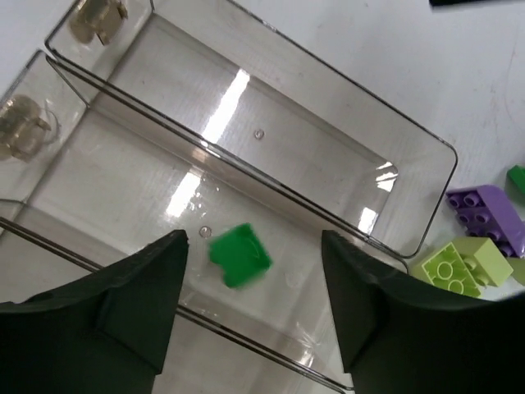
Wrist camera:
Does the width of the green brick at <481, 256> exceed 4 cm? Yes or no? No.
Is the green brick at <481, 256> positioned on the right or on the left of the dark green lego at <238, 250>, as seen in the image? right
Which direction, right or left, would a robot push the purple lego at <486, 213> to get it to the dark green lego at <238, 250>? left
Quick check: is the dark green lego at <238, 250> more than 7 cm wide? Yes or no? No.
